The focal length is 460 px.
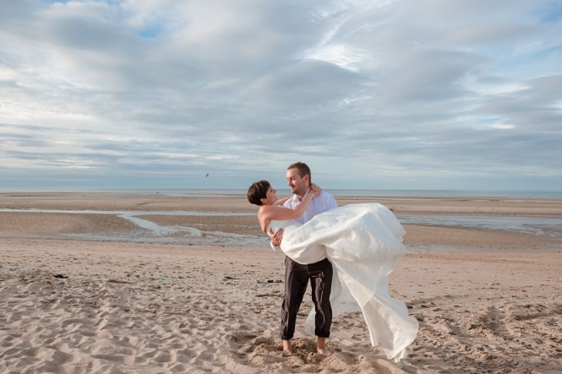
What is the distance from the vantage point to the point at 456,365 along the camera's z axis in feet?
16.0

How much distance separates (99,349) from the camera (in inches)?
201

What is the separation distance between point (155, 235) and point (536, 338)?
57.1 ft

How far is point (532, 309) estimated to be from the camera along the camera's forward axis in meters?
7.35

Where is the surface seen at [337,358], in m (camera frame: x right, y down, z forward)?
(0.62, 1.87, 4.95)

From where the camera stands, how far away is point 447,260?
1372 cm

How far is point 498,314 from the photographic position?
23.2 ft

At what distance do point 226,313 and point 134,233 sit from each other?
15546mm

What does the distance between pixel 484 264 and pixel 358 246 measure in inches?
392

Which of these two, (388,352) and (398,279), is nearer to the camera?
(388,352)

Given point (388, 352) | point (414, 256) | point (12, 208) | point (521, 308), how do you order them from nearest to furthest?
point (388, 352), point (521, 308), point (414, 256), point (12, 208)

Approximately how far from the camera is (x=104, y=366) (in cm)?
462

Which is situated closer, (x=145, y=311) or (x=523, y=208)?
(x=145, y=311)

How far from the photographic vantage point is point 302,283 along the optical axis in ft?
16.2

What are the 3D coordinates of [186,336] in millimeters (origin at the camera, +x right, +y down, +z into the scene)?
(-1189, 1883, 5732)

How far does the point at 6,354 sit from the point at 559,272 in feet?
40.0

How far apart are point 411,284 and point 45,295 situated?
7.07 metres

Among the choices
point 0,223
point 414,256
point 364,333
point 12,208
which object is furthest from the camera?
point 12,208

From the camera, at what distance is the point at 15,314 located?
619cm

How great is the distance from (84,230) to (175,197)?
133 ft

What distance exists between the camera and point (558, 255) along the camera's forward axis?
1544 centimetres

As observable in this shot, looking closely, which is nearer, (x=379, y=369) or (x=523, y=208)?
(x=379, y=369)

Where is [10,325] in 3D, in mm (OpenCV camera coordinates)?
(-3376, 1733, 5729)
